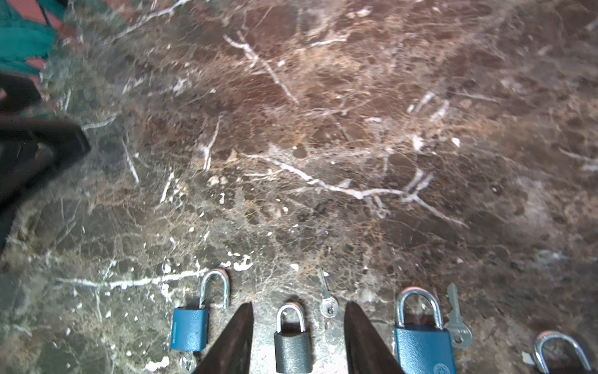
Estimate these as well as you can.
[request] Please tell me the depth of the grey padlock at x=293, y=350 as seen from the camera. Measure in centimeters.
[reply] The camera is 18.0 centimeters from the grey padlock at x=293, y=350.
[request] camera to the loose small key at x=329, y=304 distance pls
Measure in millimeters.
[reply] About 188 millimeters from the camera.
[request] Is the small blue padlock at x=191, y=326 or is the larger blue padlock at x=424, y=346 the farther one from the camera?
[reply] The small blue padlock, I'd say.
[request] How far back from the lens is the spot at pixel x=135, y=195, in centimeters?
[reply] 28.7 centimeters or so.
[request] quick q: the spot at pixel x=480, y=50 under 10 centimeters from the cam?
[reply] no
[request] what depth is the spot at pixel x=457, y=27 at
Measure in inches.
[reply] Estimated at 8.2 inches.
